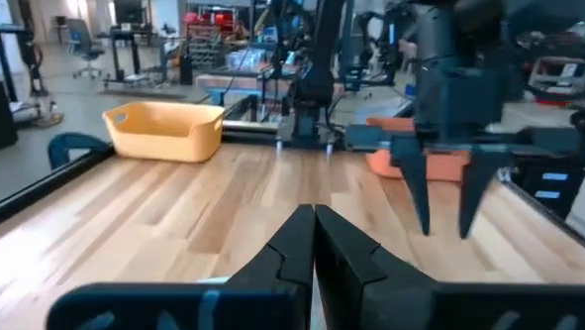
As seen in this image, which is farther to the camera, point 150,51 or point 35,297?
point 150,51

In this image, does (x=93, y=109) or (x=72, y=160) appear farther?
(x=93, y=109)

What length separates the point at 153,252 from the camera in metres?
0.350

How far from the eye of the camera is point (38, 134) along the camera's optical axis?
314.4 cm

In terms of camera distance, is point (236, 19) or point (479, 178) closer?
point (479, 178)

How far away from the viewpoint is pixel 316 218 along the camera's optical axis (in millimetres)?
92

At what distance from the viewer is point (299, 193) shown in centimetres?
50.0

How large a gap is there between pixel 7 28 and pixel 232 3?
8.375 ft

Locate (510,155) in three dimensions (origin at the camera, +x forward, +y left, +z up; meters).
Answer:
(0.265, -0.180, 0.008)

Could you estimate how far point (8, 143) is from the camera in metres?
2.826

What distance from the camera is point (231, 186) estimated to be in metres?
0.509

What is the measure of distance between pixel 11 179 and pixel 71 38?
2831 millimetres

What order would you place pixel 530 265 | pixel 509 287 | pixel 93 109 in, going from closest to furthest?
pixel 509 287
pixel 530 265
pixel 93 109

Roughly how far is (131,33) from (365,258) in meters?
5.164

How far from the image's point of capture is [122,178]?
513 millimetres

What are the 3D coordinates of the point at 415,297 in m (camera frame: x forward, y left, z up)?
(0.042, -0.016, -0.018)

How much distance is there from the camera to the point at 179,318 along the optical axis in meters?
0.036

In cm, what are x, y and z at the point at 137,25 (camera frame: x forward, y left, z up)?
(432.6, 212.3, 190.8)

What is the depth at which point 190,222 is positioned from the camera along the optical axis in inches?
16.08

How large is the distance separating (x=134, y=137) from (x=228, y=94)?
127.9 centimetres

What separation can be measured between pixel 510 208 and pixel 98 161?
688mm

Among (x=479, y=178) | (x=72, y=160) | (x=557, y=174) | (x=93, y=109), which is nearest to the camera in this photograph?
(x=479, y=178)

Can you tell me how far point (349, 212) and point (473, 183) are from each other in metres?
0.202
